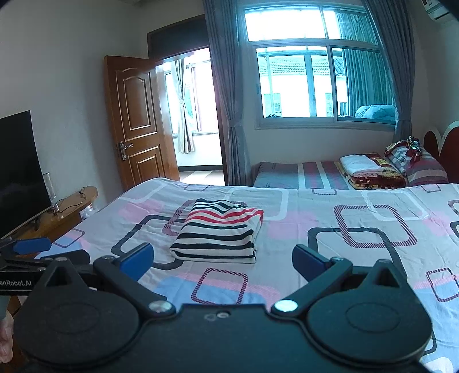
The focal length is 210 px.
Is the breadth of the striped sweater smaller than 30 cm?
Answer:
yep
